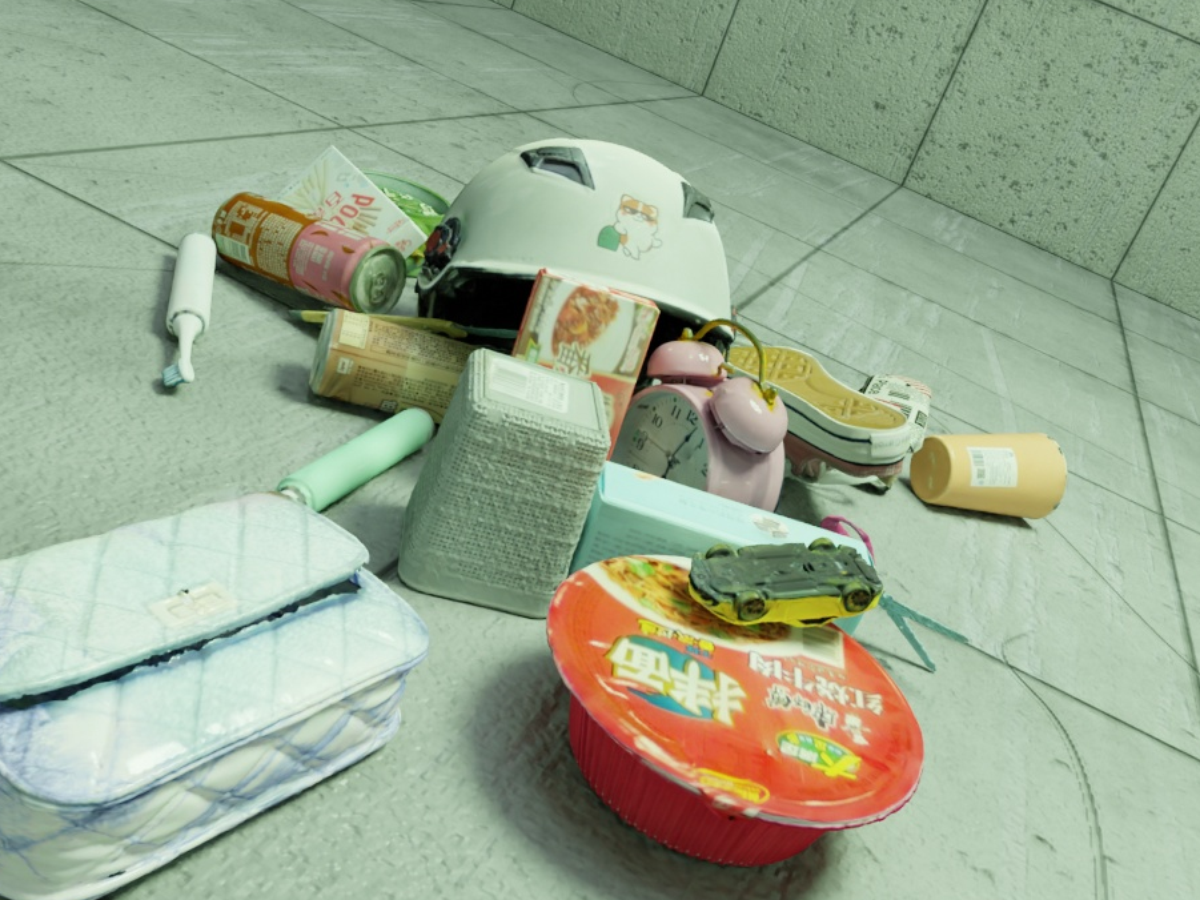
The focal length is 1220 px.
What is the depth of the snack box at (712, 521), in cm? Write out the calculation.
Endpoints: (572, 562), (871, 555)
Actual size ≈ 17.5 cm
Apparent size = √((871 - 572)² + (562 - 555)²) = 299 px
Distance from the camera = focal length × actual size / apparent size = 1220 × 17.5 / 299 = 71.4 cm
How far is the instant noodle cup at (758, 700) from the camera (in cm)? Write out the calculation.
Endpoints: (546, 619), (915, 790)
Actual size ≈ 19.7 cm
Apparent size = √((915 - 546)² + (790 - 619)²) = 407 px
Distance from the camera = focal length × actual size / apparent size = 1220 × 19.7 / 407 = 59.1 cm
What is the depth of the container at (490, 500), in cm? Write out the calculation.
Endpoints: (544, 367), (468, 603)
Actual size ≈ 13.8 cm
Apparent size = √((544 - 468)² + (603 - 367)²) = 248 px
Distance from the camera = focal length × actual size / apparent size = 1220 × 13.8 / 248 = 67.9 cm
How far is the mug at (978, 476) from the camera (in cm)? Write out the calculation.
Endpoints: (909, 475), (1067, 475)
Actual size ≈ 13.9 cm
Apparent size = 1067 - 909 = 158 px
Distance from the camera = focal length × actual size / apparent size = 1220 × 13.9 / 158 = 107.3 cm
